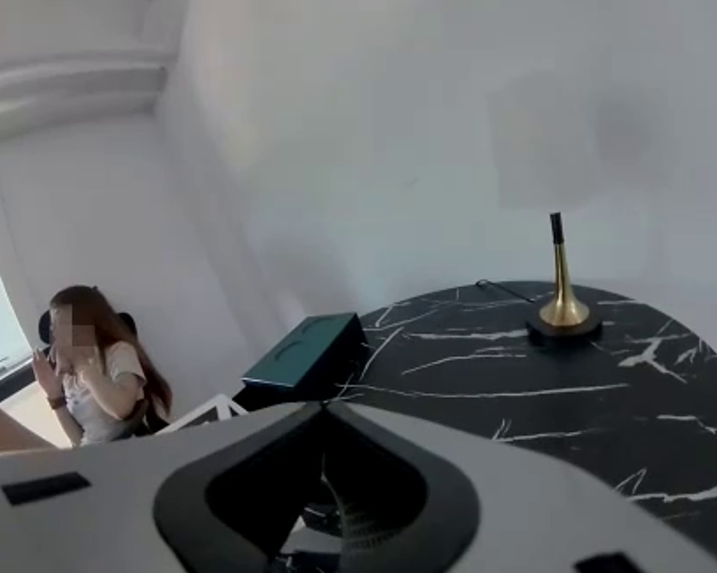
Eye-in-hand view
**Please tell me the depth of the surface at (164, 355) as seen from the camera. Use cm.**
128.4

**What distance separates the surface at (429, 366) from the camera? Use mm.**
442

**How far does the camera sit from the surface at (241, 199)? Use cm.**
103.4

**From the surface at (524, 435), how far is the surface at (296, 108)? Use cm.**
91.8

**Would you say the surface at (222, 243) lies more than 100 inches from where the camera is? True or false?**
False

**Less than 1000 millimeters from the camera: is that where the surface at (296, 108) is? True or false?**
True

